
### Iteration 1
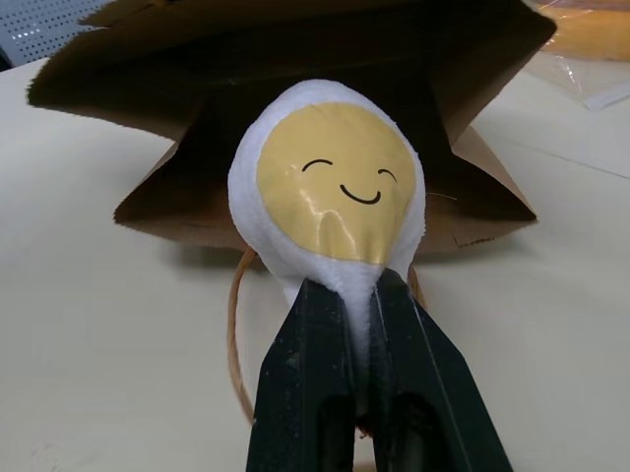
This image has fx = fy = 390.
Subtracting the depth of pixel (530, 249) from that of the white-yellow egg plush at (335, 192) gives -9.5cm.
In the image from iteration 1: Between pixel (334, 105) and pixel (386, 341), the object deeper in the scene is pixel (334, 105).
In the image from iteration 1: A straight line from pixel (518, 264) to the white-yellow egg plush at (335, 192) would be 13.0cm long.

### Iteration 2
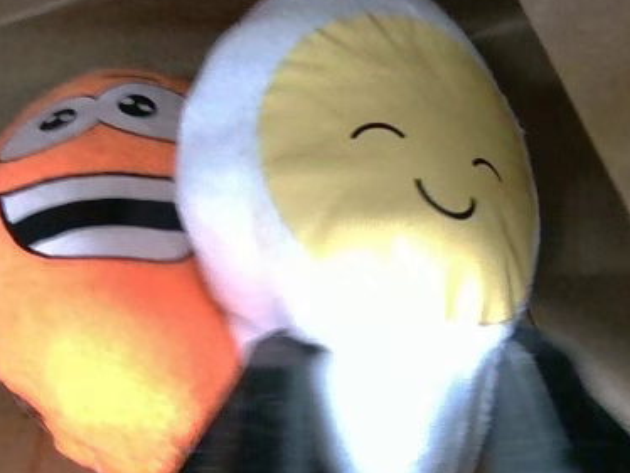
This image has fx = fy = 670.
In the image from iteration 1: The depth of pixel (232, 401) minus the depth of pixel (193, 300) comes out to -3.5cm.
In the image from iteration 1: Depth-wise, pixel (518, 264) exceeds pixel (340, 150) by 8.5cm.
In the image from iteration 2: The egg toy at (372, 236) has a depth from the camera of 8.3cm.
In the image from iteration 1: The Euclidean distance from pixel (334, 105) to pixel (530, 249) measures 13.3cm.
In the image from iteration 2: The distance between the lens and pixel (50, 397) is 11.6cm.
